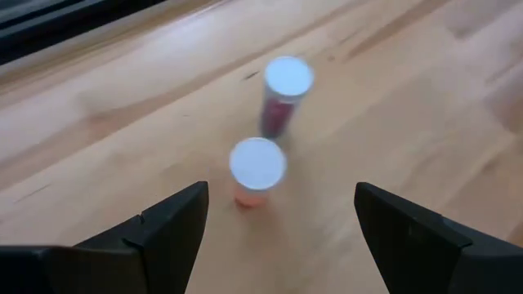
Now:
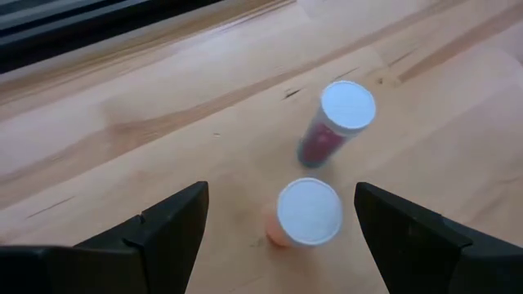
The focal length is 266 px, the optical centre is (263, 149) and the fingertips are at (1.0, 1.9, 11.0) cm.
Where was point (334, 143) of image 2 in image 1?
[285, 113]
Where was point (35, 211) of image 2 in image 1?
[22, 196]
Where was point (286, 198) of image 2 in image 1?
[238, 156]
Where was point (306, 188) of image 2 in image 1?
[255, 145]
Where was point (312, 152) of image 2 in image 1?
[268, 123]
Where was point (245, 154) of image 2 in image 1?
[212, 132]
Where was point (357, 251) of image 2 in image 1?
[310, 205]
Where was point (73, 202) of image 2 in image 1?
[56, 187]
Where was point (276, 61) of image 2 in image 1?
[237, 46]
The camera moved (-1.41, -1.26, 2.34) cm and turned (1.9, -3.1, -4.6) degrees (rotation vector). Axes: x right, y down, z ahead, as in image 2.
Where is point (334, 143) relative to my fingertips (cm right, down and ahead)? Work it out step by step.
Same point in image 1: (285, 113)
Lens distortion: small
Without the rotation = (285, 113) rotated by (-1.9, 3.1, 4.6) degrees = (302, 124)
Shift in x = 302 − 334 = -32 px
Pixels from centre = 302 − 263 = 39 px
Depth = (focal length × move right − pixels from centre × move ahead) / shift = (266 × (-1.41) − 39 × 2.34) / (-32) = (-375.06 − 91.26) / (-32) = -466.32 / (-32) = 14.6 cm
Right of the camera = (x − centre x) × depth / focal length = (334 − 263) × 14.6 / 266 = 3.9 cm
Down from the camera = (y − centre y) × depth / focal length = (143 − 149) × 14.6 / 266 = -0.3 cm
From the fingertips = (right, down, depth) − fingertips = (3.9, -0.3, 14.6) − (1.0, 1.9, 11.0) = (2.9, -2.2, 3.6) cm
Between the fingers? no
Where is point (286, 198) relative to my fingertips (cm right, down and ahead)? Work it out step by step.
Same point in image 1: (238, 156)
Lens distortion: small
Without the rotation = (238, 156) rotated by (-1.9, 3.1, 4.6) degrees = (252, 163)
Shift in y = 163 − 198 = -35 px
Pixels from centre = 163 − 149 = 14 px
Depth = (focal length × move down − pixels from centre × move ahead) / shift = (266 × (-1.26) − 14 × 2.34) / (-35) = (-335.16 − 32.76) / (-35) = -367.92 / (-35) = 10.5 cm
Right of the camera = (x − centre x) × depth / focal length = (286 − 263) × 10.5 / 266 = 0.9 cm
Down from the camera = (y − centre y) × depth / focal length = (198 − 149) × 10.5 / 266 = 1.9 cm
From the fingertips = (right, down, depth) − fingertips = (0.9, 1.9, 10.5) − (1.0, 1.9, 11.0) = (-0.1, 0.0, -0.5) cm
Between the fingers? yes
